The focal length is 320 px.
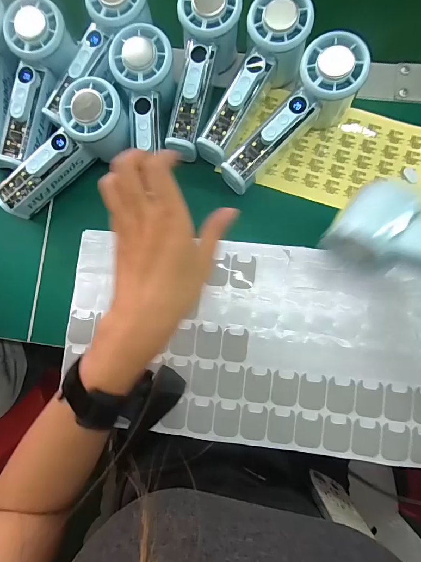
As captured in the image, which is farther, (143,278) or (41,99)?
(41,99)

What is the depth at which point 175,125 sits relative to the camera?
318 millimetres

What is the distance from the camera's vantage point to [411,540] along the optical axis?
3.047ft

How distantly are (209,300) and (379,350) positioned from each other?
0.565 feet

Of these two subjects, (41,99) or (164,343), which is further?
(41,99)

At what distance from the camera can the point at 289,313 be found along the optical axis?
326 mm

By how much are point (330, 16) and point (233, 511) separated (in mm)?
767

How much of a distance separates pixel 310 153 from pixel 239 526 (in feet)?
1.114

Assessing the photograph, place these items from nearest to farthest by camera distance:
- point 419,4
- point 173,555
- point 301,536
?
1. point 173,555
2. point 301,536
3. point 419,4

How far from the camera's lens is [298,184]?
34.3 cm

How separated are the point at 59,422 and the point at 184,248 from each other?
0.183 metres

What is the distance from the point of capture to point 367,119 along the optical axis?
1.132 ft

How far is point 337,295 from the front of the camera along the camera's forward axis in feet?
1.069

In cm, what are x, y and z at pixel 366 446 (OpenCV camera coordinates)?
(14.9, 15.9, 30.5)

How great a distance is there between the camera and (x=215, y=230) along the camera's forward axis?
272mm

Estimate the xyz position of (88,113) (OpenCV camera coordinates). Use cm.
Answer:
(-10.9, -14.9, 29.3)

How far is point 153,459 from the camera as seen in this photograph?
33.1 cm

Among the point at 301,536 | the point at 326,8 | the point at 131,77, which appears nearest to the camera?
the point at 301,536

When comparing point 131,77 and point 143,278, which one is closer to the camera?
point 143,278

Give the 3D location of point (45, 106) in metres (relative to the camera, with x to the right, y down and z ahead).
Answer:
(-0.163, -0.172, 0.323)

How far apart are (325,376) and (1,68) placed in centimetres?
44.6

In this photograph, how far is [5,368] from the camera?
0.486 m

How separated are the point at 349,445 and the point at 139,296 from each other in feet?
0.814
